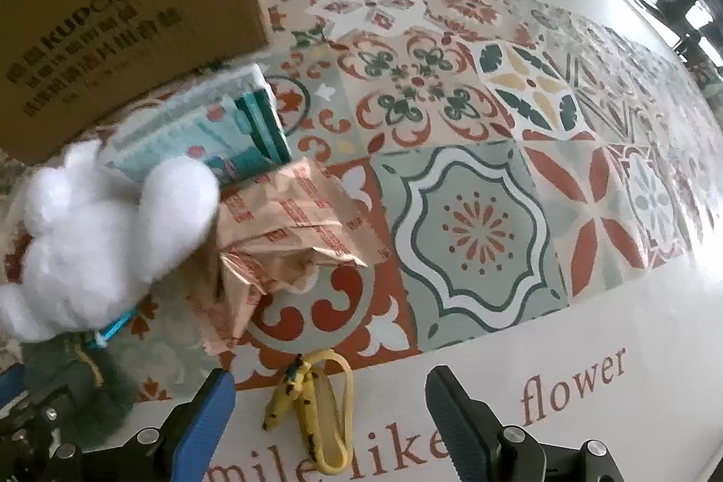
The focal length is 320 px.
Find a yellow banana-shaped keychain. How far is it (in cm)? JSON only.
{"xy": [319, 411], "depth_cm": 12.1}
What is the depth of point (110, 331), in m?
0.124
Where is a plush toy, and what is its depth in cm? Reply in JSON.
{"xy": [104, 238], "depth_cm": 10.5}
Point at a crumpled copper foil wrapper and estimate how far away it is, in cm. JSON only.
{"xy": [282, 227], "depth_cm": 11.6}
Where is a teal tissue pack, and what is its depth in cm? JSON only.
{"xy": [202, 126], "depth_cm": 10.6}
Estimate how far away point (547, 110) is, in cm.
15.0
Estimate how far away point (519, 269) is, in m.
0.140
